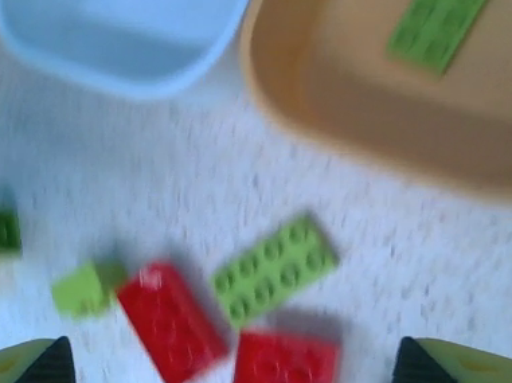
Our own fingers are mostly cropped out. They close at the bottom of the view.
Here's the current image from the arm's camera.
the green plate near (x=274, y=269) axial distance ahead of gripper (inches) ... 6
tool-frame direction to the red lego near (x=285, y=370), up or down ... down
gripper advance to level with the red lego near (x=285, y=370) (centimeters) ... 11
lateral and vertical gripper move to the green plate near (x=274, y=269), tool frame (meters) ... 0.02 to the right, then 0.09 down
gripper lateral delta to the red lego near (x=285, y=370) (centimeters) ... 3 to the right
